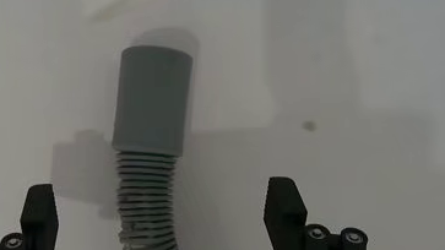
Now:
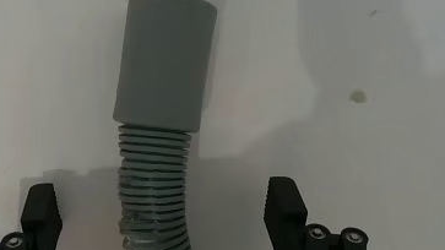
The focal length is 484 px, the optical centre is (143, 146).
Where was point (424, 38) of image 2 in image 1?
[356, 76]
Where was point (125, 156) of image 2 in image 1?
[123, 177]
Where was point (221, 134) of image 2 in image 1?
[200, 157]
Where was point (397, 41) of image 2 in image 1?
[336, 78]
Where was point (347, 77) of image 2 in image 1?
[299, 108]
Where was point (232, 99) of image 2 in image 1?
[208, 128]
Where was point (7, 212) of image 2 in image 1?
hidden
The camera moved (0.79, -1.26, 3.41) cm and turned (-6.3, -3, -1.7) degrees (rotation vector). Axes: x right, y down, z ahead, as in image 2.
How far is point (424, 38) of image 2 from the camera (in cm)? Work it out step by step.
Same point in image 1: (356, 76)
Lens distortion: small
Without the rotation = (356, 76) rotated by (6.3, 3, 1.7) degrees = (395, 25)
Parallax in x = 395 - 424 = -29 px
Pixels from centre = 395 - 143 = 252 px
Depth = (focal length · move right - pixels from centre · move ahead) / parallax = (484 · 0.79 - 252 · 3.41) / (-29) = (382.36 - 859.32) / (-29) = -476.96 / (-29) = 16.4 cm
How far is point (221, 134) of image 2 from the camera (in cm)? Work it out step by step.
Same point in image 1: (200, 157)
Lens distortion: small
Without the rotation = (200, 157) rotated by (6.3, 3, 1.7) degrees = (227, 106)
Parallax in y = 106 - 134 = -28 px
Pixels from centre = 106 - 146 = -40 px
Depth = (focal length · move down - pixels from centre · move ahead) / parallax = (484 · (-1.26) - (-40) · 3.41) / (-28) = (-609.84 - (-136.4)) / (-28) = -473.44 / (-28) = 16.9 cm
